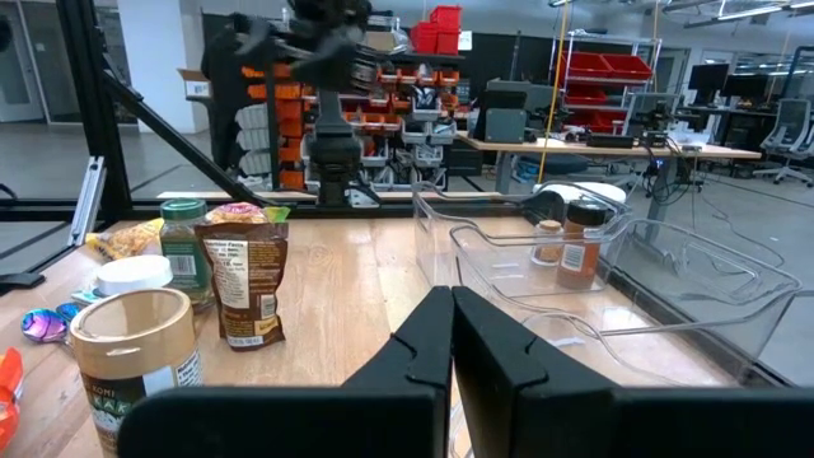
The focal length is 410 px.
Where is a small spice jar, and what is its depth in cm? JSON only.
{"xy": [586, 214], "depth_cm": 49.0}
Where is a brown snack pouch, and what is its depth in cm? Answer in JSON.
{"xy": [244, 246], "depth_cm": 34.6}
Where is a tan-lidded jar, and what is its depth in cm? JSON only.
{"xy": [154, 361], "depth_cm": 22.1}
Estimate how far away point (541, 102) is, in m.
2.487
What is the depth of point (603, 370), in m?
0.374
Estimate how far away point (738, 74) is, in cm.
436.6
